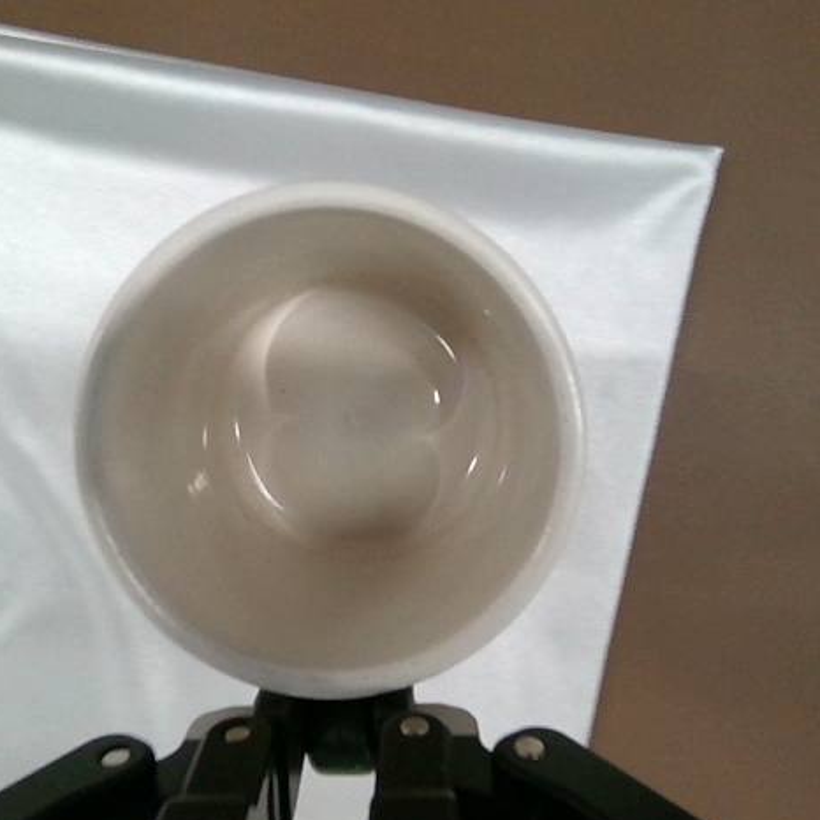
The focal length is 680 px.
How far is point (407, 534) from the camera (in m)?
0.20
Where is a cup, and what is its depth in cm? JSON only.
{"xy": [331, 431], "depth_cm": 20.0}
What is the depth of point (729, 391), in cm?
28.6
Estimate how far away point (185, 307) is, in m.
0.14
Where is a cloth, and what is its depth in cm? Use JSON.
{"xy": [6, 168], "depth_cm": 29.8}
